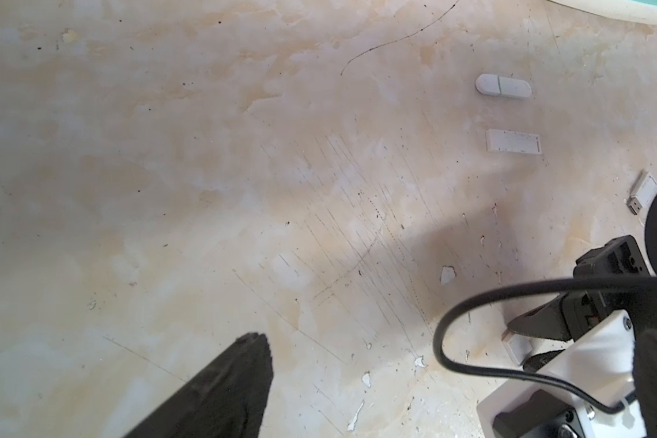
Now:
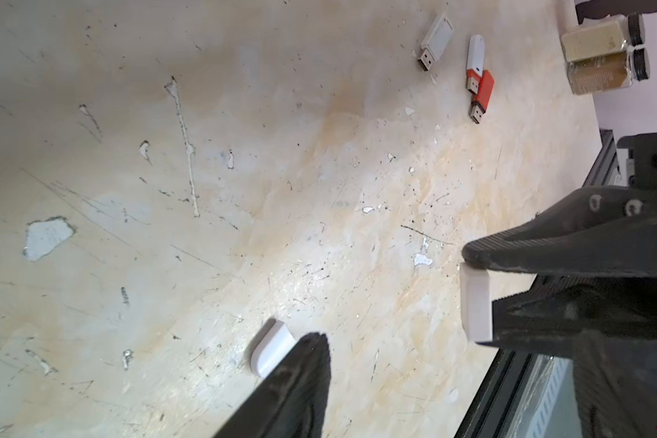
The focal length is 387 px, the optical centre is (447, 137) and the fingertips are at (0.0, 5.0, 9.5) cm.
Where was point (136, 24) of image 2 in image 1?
[483, 176]
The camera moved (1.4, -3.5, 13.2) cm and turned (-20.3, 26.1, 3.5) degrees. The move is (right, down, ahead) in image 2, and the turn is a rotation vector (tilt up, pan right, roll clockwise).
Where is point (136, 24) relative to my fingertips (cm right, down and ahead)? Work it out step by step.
Match in image 1: (483, 176)
Lens distortion: small
Without the rotation = (483, 176) rotated by (20.3, -26.1, -3.5) degrees = (294, 35)
Disparity in x = 294 - 136 = 158 px
Pixels from centre = 294 - 447 = -153 px
Depth = (focal length · move right - pixels from centre · move ahead) / disparity = (387 · 1.4 - (-153) · 13.2) / 158 = (541.8 - (-2019.6)) / 158 = 2561.4 / 158 = 16.2 cm
Right of the camera ≈ -13.1 cm
Down from the camera ≈ -4.4 cm
Offset = (right, down, depth) - fingertips = (-13.1, -4.4, 16.2) - (0.0, 5.0, 9.5) = (-13.1, -9.4, 6.7) cm
Between the fingers? no
